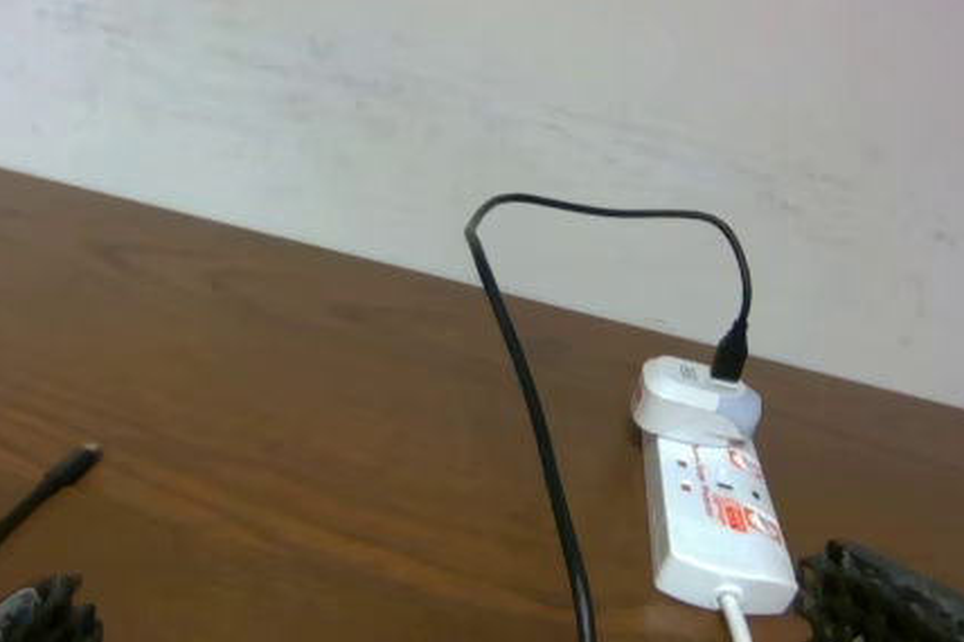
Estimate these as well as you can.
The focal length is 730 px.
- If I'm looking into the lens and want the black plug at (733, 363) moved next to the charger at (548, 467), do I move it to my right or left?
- right
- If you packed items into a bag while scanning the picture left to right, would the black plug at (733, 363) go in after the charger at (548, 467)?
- yes
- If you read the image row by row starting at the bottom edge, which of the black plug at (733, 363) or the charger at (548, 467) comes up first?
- the charger
